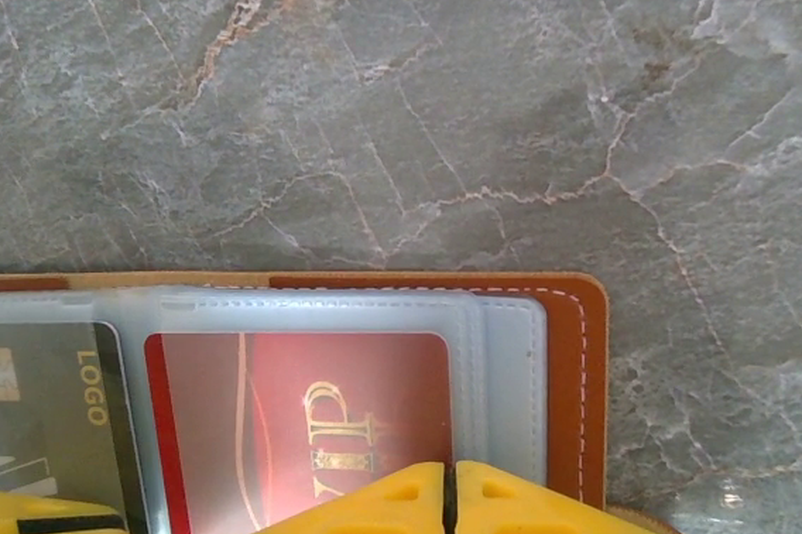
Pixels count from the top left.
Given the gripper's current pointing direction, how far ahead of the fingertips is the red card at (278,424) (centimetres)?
0.6 centimetres.
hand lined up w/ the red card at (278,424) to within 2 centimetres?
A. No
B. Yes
A
